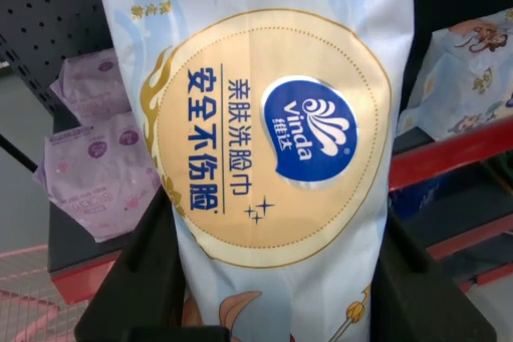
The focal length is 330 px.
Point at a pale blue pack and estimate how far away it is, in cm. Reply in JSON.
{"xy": [488, 78], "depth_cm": 33.2}
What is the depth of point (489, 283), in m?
1.07
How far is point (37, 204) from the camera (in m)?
1.63
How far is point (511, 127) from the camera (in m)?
0.39
